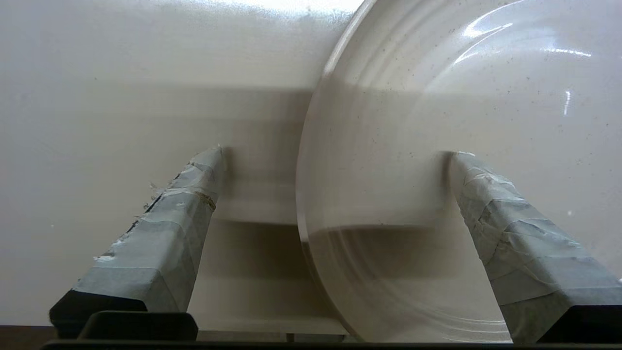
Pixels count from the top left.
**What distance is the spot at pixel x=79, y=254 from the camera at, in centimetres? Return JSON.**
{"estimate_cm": 15.1}

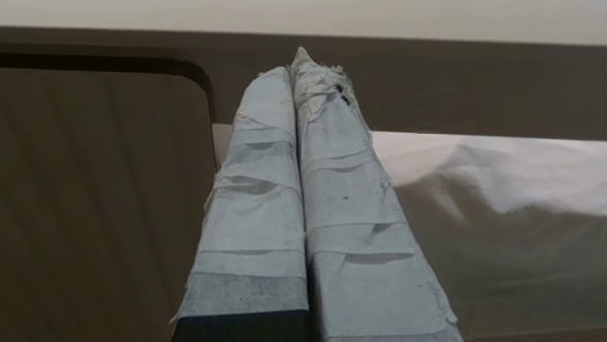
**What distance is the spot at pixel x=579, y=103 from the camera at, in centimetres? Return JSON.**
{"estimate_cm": 40.2}

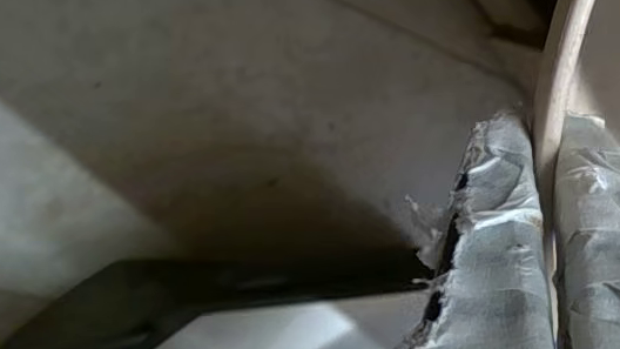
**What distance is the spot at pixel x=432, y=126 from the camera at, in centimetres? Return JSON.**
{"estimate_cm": 74.5}

